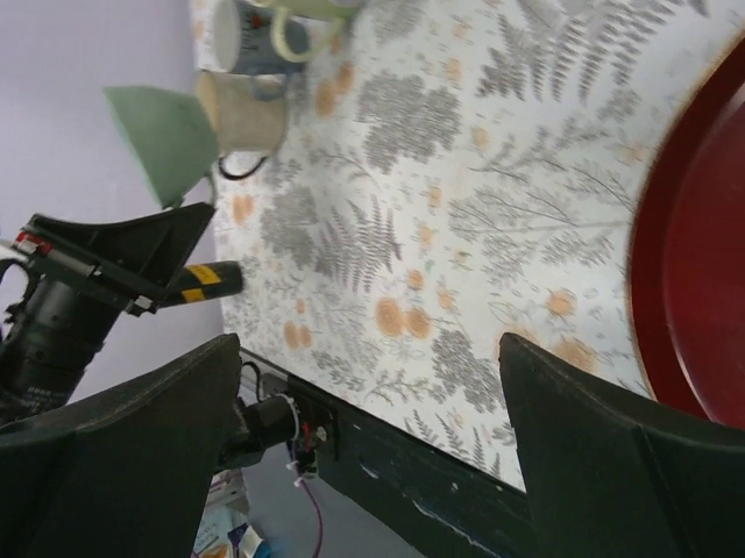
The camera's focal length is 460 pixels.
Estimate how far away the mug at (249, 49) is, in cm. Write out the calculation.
Actual span ≈ 6.3 cm
Edges: (231, 72), (272, 21)
Span in pixels = √((272 - 231)² + (72 - 21)²) = 65 px
Distance from the camera = focal length × actual span / span in pixels = 460 × 6.3 / 65 = 44.6 cm
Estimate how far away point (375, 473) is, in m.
0.508
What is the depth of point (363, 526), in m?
0.541
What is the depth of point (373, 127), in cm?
42.5
